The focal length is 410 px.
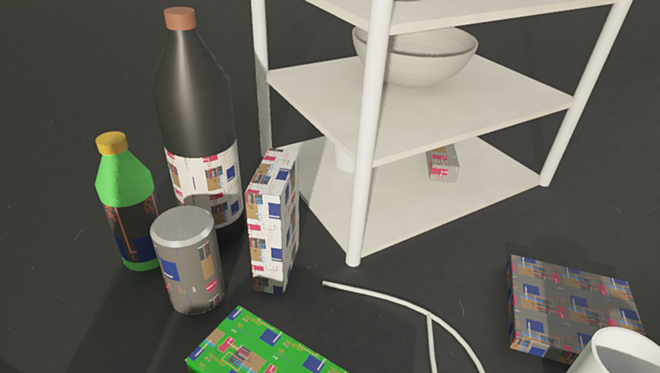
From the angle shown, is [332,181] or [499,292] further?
[332,181]

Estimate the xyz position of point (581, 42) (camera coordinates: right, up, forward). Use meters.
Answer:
(0.887, 0.510, 1.458)

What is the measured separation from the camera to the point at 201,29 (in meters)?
1.381

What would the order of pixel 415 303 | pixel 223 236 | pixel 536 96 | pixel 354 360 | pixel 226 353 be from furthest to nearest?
pixel 536 96
pixel 223 236
pixel 415 303
pixel 354 360
pixel 226 353

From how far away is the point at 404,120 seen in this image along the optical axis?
0.571m

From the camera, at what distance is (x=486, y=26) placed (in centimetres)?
157.2

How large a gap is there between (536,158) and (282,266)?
59.1 centimetres

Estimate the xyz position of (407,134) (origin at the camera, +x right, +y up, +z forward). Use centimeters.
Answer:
(10.1, 6.8, 54.0)

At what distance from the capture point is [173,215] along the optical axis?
0.457 m

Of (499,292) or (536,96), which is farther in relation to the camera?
(536,96)

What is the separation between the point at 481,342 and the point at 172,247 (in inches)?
14.41

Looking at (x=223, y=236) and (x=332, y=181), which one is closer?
(x=223, y=236)

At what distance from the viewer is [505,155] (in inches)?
31.78

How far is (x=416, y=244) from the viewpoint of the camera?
0.611m

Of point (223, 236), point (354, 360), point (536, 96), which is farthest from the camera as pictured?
point (536, 96)

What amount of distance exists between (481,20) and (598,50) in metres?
0.273

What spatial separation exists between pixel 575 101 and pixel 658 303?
311mm

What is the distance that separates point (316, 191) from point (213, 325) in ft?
0.915

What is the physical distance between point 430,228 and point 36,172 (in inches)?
26.42

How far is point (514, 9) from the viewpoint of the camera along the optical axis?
467 mm

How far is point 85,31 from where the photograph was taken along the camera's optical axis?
1316 mm

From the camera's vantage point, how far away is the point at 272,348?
39.3 cm

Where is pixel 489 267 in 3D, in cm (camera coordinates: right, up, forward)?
(22.5, -11.4, 58.0)
